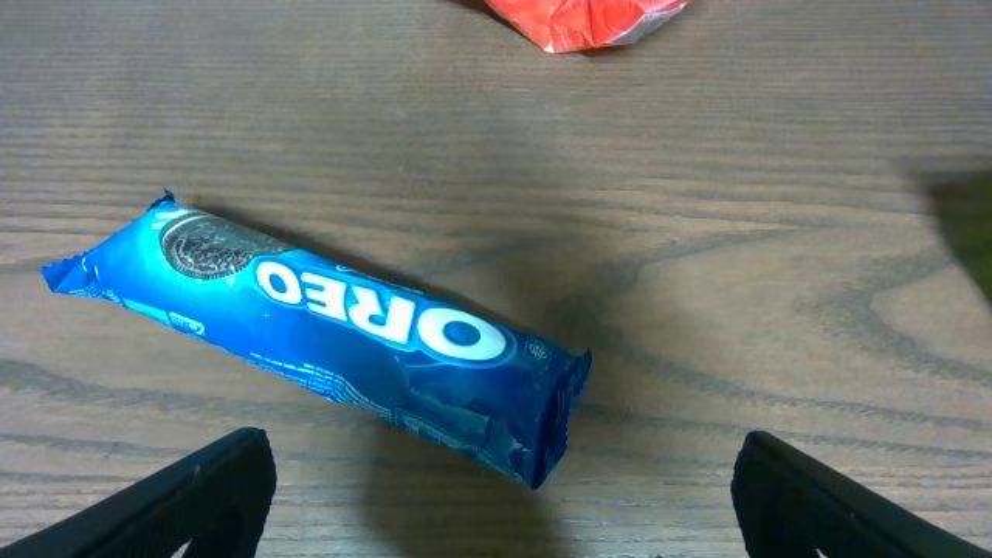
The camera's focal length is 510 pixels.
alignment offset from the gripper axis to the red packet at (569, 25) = 3.4 cm to the right / 7.6 cm up
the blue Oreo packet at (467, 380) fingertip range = 6.3 cm
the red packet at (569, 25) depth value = 23.8 cm
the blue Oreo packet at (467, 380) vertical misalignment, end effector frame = 2.6 cm down
